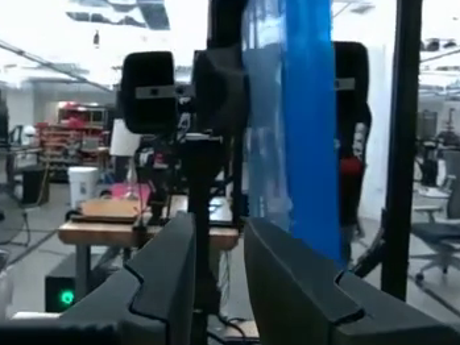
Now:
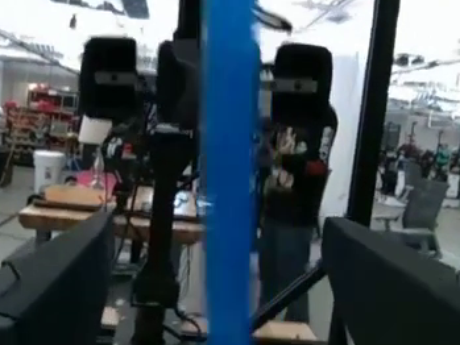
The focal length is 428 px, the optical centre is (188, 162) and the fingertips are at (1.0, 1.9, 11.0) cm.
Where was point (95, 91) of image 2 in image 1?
[136, 107]
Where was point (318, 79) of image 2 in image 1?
[355, 76]
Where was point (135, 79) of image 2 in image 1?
[174, 92]
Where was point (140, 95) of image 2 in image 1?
[179, 107]
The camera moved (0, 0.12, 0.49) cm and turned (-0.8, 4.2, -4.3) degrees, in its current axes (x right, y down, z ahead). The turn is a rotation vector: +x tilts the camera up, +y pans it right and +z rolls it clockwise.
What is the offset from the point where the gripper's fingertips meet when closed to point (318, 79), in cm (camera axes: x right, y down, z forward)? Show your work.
Same point in image 1: (355, 76)
Lens distortion: small
With the camera's turn undone = (355, 76) rotated by (0.8, -4.2, 4.3) degrees = (326, 83)
Parallax in x = 326 - 318 = 8 px, too small to triangulate
Estimated depth ≈ 33.7 cm
Right of the camera = (x - centre x) * depth / focal length = (318 - 188) * 33.7 / 428 = 10.2 cm
Down from the camera = (y - centre y) * depth / focal length = (79 - 162) * 33.7 / 428 = -6.5 cm
From the fingertips = (right, down, depth) - fingertips = (10.2, -6.5, 33.7) - (1.0, 1.9, 11.0) = (9.2, -8.4, 22.7) cm
Between the fingers? no
